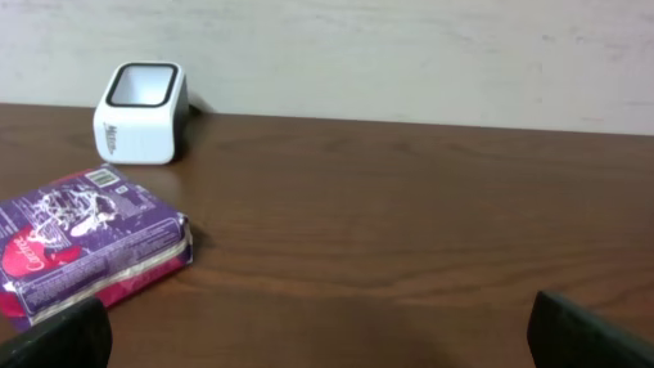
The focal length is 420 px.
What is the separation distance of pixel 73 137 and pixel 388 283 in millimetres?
451

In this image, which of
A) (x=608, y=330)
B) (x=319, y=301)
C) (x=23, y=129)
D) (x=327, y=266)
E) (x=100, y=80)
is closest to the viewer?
(x=608, y=330)

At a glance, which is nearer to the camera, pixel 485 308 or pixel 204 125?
pixel 485 308

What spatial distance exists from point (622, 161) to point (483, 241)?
29.8 cm

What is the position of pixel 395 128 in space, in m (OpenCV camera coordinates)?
(0.098, -0.081, 0.605)

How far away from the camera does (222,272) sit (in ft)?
1.107

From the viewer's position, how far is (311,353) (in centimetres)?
27.8

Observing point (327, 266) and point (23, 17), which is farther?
point (23, 17)

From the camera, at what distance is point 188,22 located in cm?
55.5

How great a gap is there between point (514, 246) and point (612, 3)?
0.383m

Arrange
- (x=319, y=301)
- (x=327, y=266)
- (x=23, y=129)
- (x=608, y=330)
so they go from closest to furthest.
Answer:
(x=608, y=330) < (x=319, y=301) < (x=327, y=266) < (x=23, y=129)

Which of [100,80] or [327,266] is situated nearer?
[327,266]

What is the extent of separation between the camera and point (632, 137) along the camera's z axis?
0.623m

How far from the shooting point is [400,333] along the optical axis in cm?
29.6

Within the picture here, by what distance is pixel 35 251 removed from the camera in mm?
265

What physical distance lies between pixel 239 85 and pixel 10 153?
0.300 m

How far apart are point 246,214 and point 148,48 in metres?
0.324

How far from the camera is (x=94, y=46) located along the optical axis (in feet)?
1.873

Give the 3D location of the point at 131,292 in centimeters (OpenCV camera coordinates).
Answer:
(-14.4, 8.0, 30.1)

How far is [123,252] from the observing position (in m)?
0.282

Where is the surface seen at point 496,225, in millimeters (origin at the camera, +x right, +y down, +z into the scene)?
(165, 41, 412)

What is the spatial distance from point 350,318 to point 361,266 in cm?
5.7

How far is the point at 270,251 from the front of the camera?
36.2 cm
